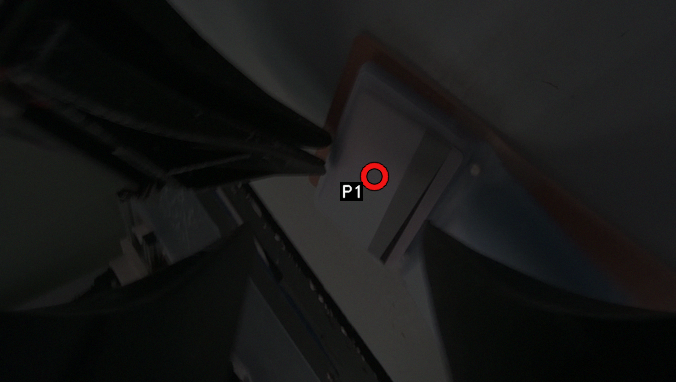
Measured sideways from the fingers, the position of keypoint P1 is 0.018 metres to the right.
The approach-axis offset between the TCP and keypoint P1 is 0.031 metres.
